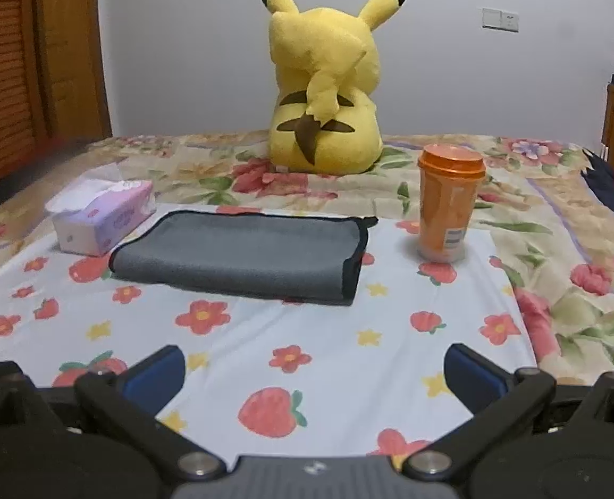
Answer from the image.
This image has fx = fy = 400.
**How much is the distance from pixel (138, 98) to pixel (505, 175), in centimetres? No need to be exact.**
185

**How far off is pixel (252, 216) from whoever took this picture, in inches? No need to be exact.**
23

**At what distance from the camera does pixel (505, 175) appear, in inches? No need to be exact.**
32

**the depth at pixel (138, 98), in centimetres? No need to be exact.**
188

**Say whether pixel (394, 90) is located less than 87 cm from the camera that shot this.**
no

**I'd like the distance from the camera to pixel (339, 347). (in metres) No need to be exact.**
0.35

